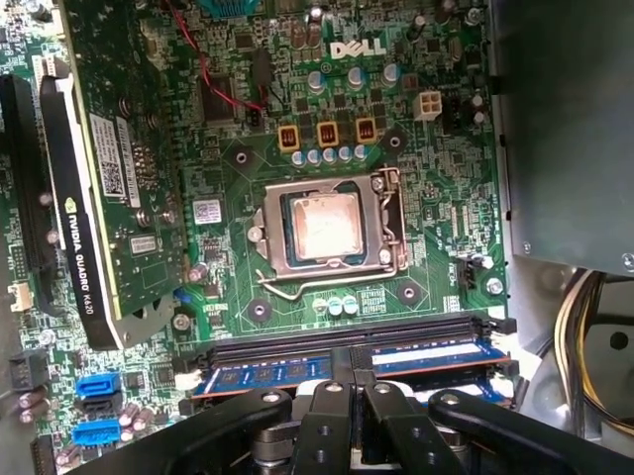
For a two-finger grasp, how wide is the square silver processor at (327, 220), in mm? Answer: About 32 millimetres.
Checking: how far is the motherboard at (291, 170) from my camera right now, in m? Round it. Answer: About 0.19 metres.
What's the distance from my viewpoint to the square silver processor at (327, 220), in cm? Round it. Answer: About 19 centimetres.
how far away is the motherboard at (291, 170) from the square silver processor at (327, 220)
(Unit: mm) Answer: About 30 millimetres.
